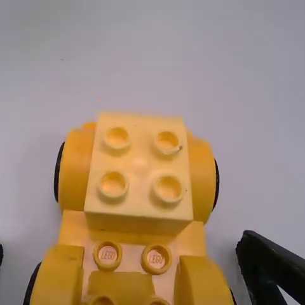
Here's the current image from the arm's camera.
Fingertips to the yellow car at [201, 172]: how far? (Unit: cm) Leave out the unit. 4.2
